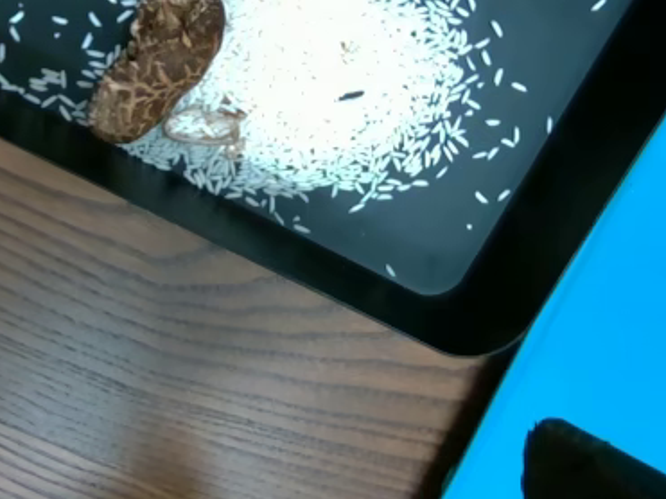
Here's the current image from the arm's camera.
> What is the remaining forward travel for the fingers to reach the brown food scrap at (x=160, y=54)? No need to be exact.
The brown food scrap at (x=160, y=54): 5 in.
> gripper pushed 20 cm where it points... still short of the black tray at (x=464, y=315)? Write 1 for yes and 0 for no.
0
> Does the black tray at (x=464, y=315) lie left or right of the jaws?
The black tray at (x=464, y=315)? right.
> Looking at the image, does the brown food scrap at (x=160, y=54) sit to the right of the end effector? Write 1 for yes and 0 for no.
0
